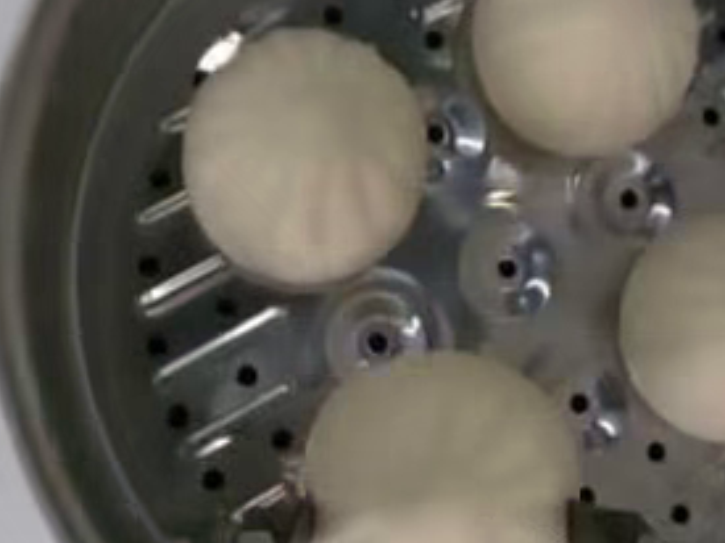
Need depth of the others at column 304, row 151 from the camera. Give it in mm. That's 248 millimetres.
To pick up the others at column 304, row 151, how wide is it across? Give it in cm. Best guess: 7.7 centimetres.
